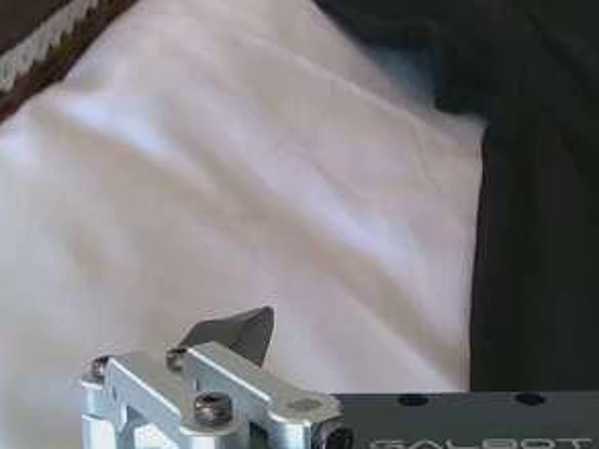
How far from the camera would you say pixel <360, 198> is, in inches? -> Around 12.7 inches.
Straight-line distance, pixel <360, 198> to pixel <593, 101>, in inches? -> Around 7.2 inches.
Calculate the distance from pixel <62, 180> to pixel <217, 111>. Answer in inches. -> Around 2.9 inches.
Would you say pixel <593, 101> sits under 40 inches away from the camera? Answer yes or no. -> Yes.
